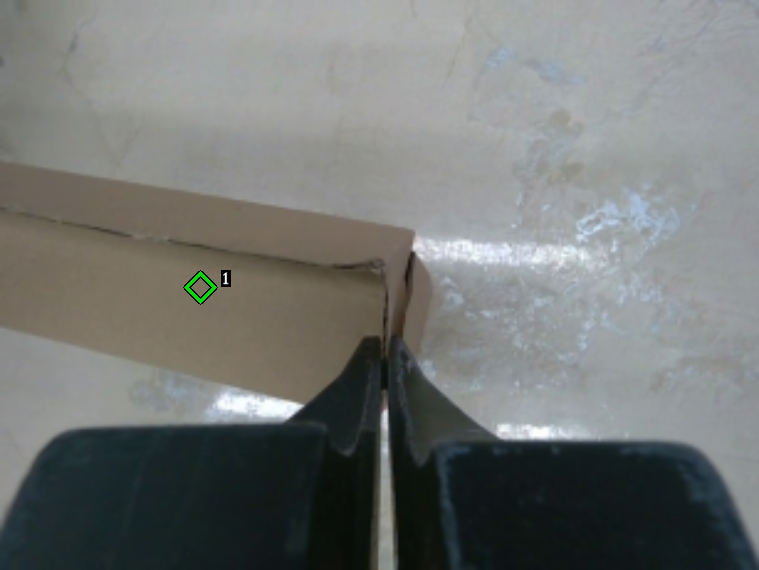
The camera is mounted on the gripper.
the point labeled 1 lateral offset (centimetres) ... left: 6.4
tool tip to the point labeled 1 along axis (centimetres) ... 2.2
